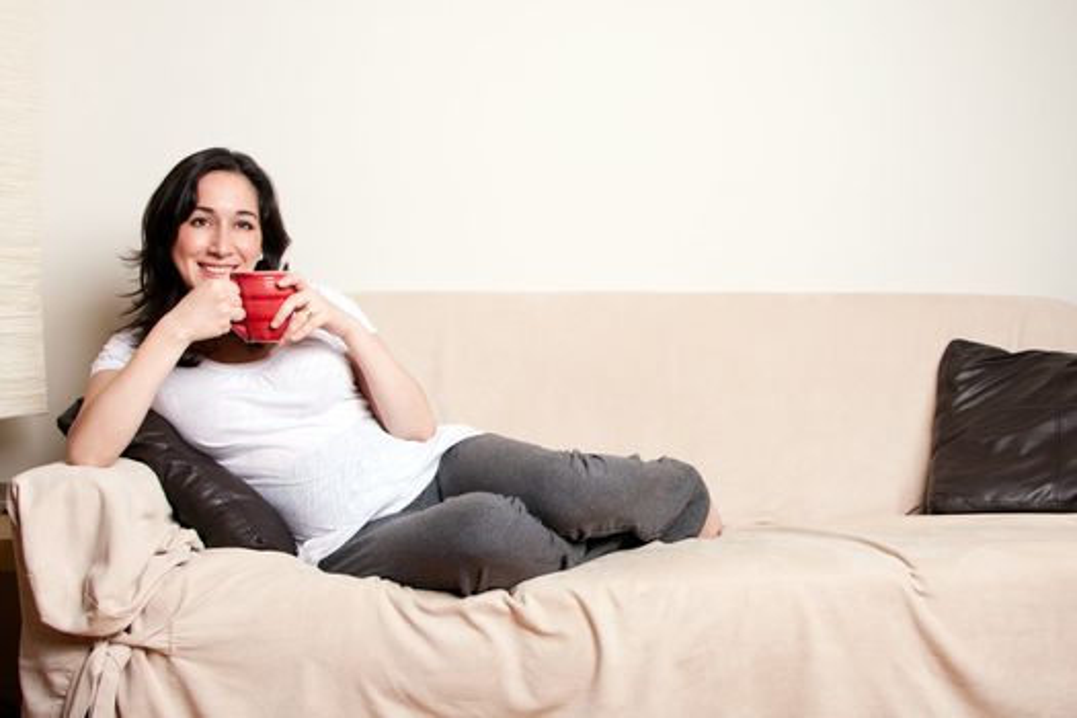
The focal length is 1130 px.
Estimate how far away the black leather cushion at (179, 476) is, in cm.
173.8
